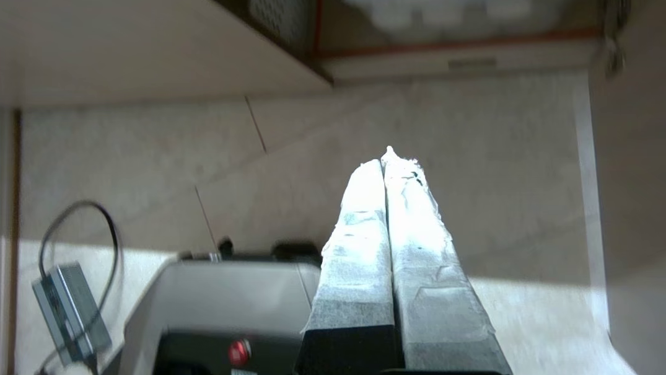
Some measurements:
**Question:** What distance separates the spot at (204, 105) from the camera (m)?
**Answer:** 0.882 metres

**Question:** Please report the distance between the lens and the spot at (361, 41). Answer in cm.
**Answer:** 66.1 centimetres

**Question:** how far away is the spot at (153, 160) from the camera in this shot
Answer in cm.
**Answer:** 92.9 centimetres

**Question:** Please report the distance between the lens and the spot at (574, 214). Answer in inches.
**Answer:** 25.0 inches

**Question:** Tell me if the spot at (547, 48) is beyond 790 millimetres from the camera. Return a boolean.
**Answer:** false

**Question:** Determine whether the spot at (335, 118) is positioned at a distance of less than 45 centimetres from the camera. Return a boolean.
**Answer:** false

